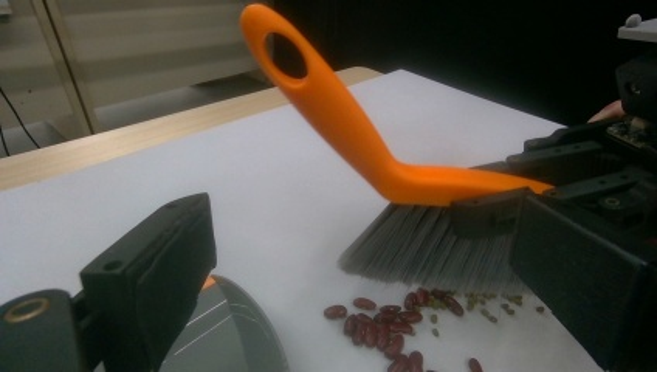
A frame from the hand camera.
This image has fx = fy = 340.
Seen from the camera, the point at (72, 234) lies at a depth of 0.258 m.
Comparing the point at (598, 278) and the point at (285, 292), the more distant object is the point at (285, 292).
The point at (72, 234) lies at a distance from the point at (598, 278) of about 0.317 m.
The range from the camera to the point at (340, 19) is 1.382 m.
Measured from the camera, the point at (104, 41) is 1.199 m away.
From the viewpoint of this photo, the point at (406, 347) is 0.212 m away.
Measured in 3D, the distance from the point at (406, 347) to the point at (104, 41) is 1.448 m.
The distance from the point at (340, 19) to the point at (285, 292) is 1.379 m.
